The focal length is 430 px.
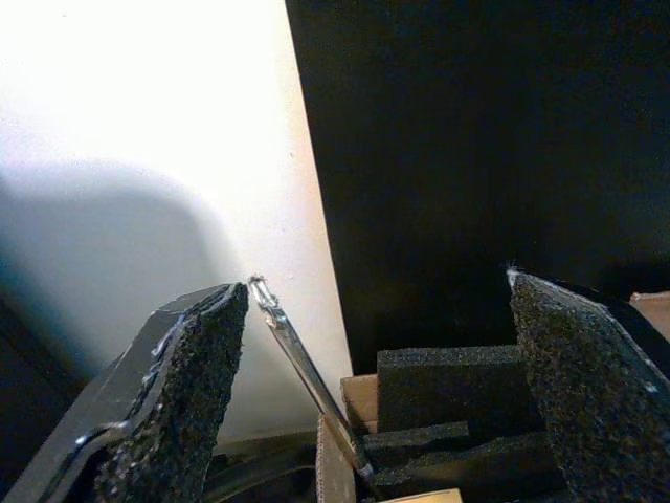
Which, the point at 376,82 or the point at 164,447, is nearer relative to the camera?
the point at 164,447

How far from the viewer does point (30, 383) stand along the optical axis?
1.543 ft

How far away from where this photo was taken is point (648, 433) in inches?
2.49

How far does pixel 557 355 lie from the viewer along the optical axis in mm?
87

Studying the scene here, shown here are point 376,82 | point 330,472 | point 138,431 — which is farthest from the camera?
point 330,472

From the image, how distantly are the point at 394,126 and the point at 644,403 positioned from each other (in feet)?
0.83

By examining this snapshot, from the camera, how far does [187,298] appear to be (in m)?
0.09

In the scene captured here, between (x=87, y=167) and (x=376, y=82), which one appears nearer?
(x=376, y=82)

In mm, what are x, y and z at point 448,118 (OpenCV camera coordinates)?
(75, -89, 291)

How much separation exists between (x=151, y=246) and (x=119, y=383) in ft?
1.59

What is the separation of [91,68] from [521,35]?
35.7 centimetres

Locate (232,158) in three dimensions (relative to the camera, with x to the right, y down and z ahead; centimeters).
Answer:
(-11.1, -9.5, 44.7)

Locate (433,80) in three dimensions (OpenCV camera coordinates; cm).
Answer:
(6.1, -10.9, 27.3)

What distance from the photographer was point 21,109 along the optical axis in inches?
15.74

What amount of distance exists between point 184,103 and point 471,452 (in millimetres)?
429

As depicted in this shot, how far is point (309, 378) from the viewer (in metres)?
0.41

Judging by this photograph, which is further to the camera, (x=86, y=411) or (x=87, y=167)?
(x=87, y=167)

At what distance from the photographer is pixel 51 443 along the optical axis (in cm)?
6.1

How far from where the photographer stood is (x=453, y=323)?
16.67 inches

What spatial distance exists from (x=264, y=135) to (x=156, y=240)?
0.19 metres

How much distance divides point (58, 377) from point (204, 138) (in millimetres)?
347

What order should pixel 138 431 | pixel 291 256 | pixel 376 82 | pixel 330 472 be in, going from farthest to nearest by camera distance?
1. pixel 291 256
2. pixel 330 472
3. pixel 376 82
4. pixel 138 431

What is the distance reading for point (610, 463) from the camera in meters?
0.07
